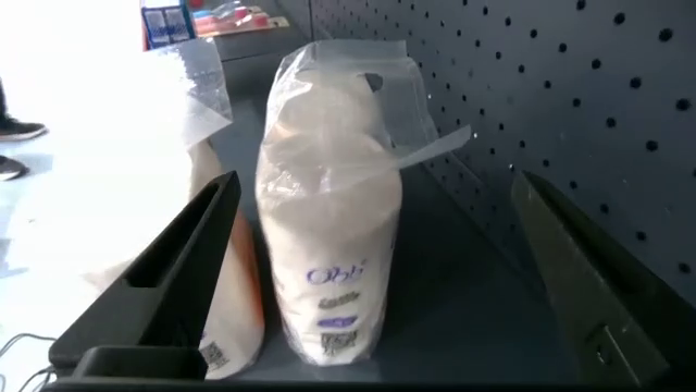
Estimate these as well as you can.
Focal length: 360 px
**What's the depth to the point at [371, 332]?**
23.3 centimetres.

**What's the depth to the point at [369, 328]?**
22.7 centimetres.

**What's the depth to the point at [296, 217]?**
15.8 centimetres.

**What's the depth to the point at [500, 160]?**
30.7 centimetres.

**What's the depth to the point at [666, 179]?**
19.5 centimetres.

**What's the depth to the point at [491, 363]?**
25.1 centimetres.

